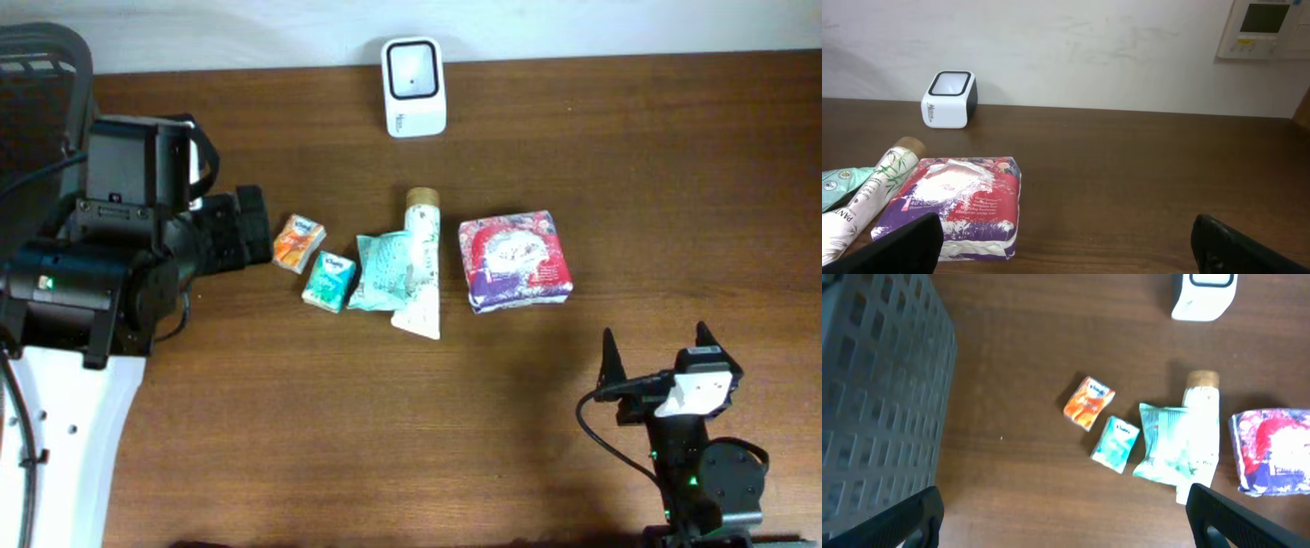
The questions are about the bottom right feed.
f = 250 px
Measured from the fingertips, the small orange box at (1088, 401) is 12.1 inches away.
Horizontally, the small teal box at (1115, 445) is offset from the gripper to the right.
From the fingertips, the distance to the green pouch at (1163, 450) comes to 12.0 inches.
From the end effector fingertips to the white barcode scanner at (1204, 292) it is 17.6 inches.
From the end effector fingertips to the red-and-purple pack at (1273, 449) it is 15.6 inches.
